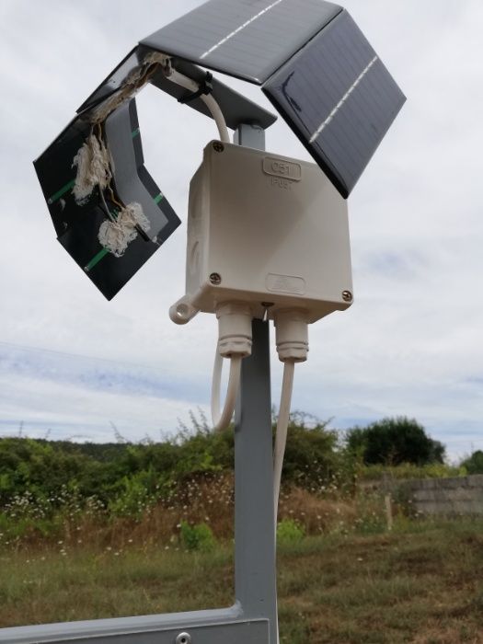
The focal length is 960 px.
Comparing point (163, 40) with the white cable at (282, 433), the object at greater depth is the white cable at (282, 433).
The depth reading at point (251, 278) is 631 mm.
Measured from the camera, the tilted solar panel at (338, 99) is 619 mm away.
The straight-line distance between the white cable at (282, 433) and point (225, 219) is 155 mm.
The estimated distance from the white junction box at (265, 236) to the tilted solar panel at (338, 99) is 100 mm.
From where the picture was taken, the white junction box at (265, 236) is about 639 mm away.
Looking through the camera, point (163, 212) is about 733 mm away.
